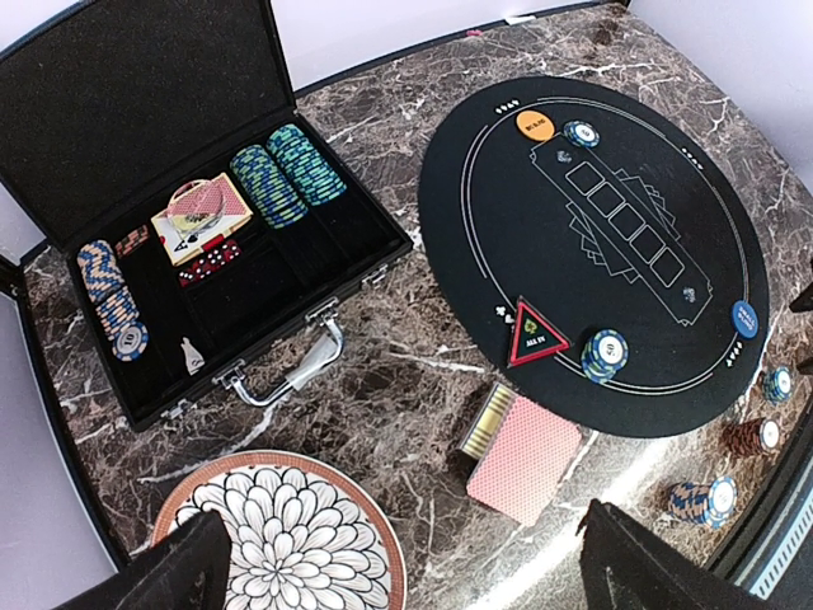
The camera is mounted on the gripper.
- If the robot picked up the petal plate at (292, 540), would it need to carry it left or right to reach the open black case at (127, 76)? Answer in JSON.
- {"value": "left"}
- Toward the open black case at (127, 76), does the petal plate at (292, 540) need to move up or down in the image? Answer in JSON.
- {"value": "up"}
